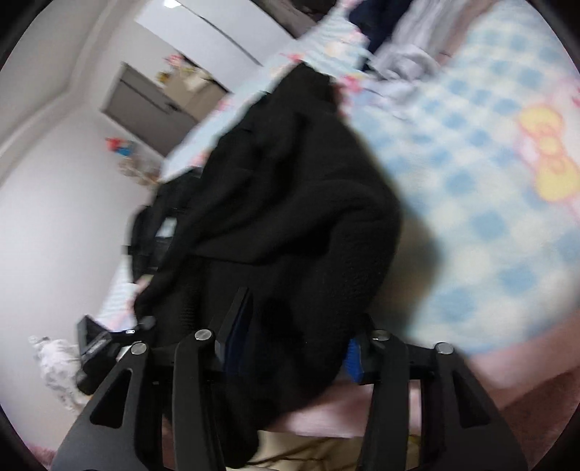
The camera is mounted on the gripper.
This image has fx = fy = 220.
Q1. What's the depth of point 412,190 in this frame (cm)?
A1. 12.6

Q2. Point 359,124 is how far from the camera (cm)?
A2. 19.8

Q3. What is the true 3D distance from point 126,191 to point 412,190 (cm)?
A3. 304.9

Q4. how far away is point 357,237 from the camera in this shot
Answer in cm.
A4. 10.6

Q5. Which is closer to the camera if you compare point 430,170 and point 126,191?
A5. point 430,170

